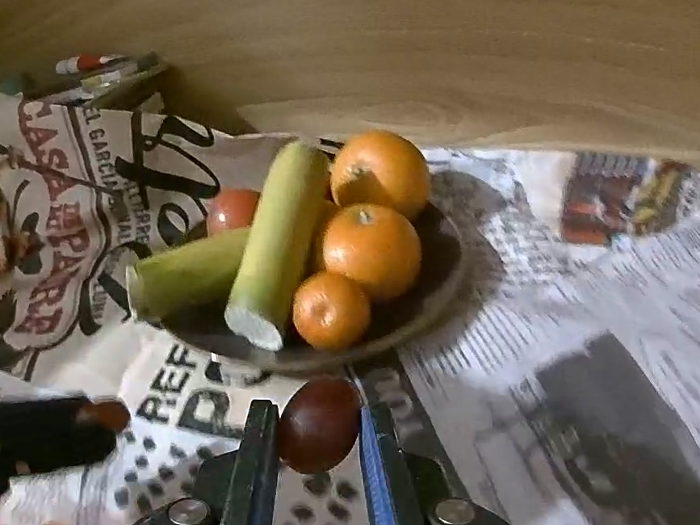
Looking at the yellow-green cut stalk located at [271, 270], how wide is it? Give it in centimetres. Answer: 3.2cm.
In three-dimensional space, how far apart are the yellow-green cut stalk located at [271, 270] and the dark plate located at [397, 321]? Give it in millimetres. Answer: 70mm.
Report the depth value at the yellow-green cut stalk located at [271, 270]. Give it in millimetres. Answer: 249mm.
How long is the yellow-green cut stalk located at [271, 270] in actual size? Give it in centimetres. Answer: 11.5cm.
